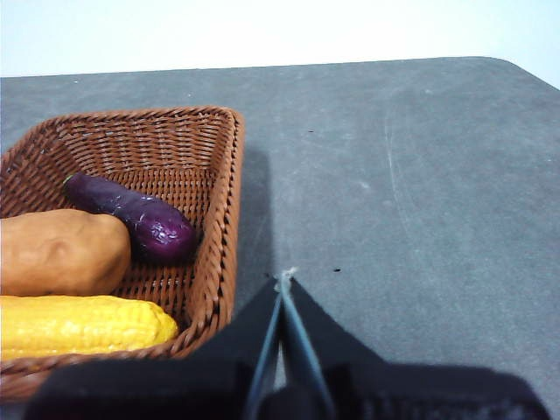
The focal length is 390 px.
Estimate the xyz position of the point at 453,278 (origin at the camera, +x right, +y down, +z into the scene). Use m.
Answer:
(0.120, 0.051, 0.286)

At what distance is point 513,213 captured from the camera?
1.129 feet

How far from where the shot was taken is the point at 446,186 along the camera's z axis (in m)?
0.382

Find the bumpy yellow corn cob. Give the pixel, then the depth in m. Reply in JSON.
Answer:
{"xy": [80, 325], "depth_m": 0.197}

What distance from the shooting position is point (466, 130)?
47.8 centimetres

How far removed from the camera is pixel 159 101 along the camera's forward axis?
580 mm

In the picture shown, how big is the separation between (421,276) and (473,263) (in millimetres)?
44

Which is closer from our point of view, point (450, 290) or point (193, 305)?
point (193, 305)

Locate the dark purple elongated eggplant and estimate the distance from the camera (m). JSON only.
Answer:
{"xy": [132, 217], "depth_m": 0.266}

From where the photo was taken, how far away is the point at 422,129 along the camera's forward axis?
484mm

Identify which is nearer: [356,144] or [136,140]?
[136,140]

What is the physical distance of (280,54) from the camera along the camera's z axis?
0.701 m

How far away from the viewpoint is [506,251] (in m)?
0.307

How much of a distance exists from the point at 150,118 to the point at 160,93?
0.252 m

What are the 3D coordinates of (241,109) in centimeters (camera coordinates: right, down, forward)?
(-6.3, -13.8, 54.9)

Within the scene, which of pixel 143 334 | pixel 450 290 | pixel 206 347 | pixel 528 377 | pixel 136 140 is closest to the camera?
pixel 206 347

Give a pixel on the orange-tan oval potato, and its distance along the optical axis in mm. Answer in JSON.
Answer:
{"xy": [57, 252], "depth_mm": 221}

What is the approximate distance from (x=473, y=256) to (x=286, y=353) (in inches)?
9.39

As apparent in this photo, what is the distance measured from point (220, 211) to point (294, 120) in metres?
0.291

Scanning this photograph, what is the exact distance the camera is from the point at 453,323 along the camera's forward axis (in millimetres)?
256
